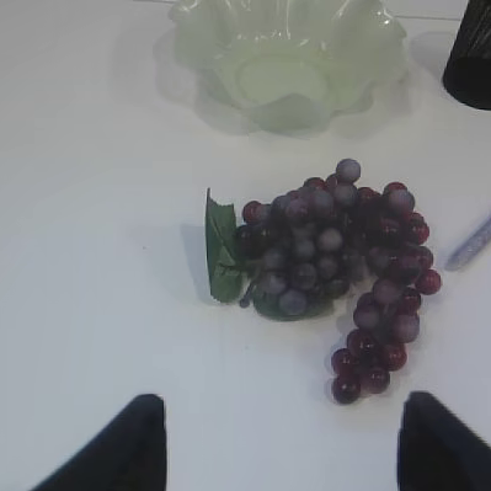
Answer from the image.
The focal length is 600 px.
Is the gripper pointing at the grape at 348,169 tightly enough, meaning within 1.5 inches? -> Nope
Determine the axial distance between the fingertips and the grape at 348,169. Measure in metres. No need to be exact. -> ~0.33 metres
